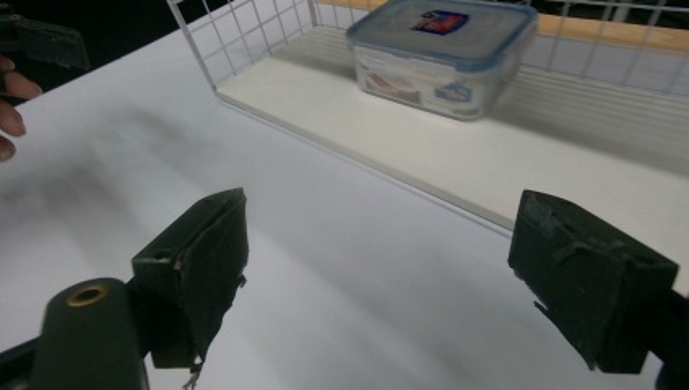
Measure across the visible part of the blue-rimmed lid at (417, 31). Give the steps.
True size ~ 12.5 cm
Edge pixels: (352, 27), (515, 39)
Size in pixels = sqrt((515 - 352)**2 + (39 - 27)**2) = 163 px
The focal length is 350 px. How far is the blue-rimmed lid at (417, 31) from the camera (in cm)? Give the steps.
Distance = focal length * true size / size in pixels = 350 * 12.5 / 163 = 26.8 cm
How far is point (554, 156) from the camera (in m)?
0.22
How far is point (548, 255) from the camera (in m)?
0.08
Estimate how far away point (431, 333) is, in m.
0.18
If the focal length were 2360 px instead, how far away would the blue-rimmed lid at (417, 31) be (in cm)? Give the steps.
Distance = focal length * true size / size in pixels = 2360 * 12.5 / 163 = 181.0 cm
